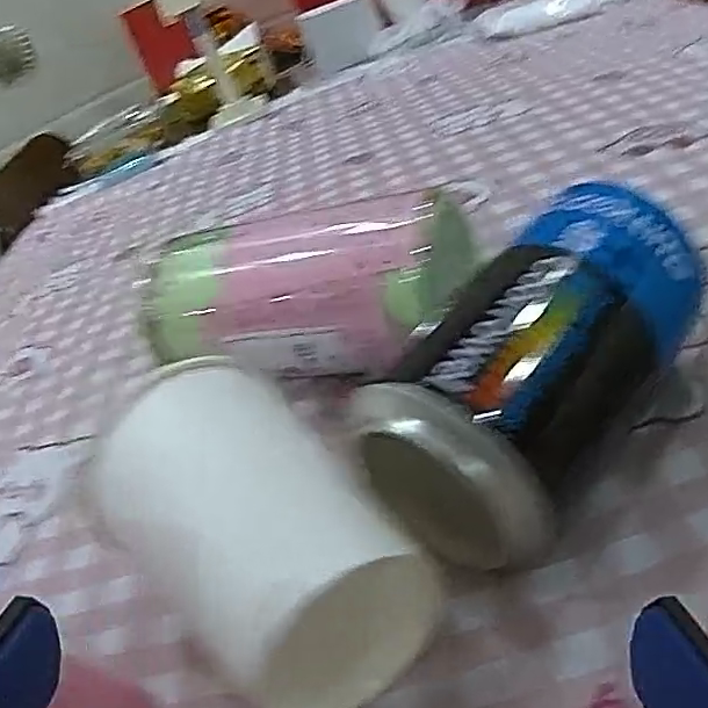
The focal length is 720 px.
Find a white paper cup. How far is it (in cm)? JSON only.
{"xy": [303, 592], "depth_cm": 14.5}
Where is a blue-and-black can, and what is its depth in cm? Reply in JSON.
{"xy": [504, 404], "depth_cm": 15.9}
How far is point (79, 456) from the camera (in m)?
0.332
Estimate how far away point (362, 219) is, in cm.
25.2
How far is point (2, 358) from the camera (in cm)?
48.7
